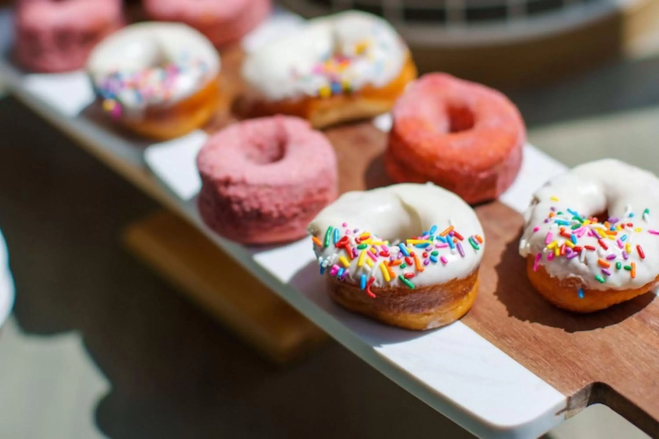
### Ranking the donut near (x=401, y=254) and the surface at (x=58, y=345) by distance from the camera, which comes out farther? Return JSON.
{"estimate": "surface at (x=58, y=345)"}

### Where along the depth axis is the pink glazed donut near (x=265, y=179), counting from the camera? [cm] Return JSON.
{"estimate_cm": 62.3}

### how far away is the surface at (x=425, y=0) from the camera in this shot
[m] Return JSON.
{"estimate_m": 0.867}

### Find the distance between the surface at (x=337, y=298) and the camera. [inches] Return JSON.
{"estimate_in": 23.5}

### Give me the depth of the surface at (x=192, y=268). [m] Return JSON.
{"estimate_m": 0.769}

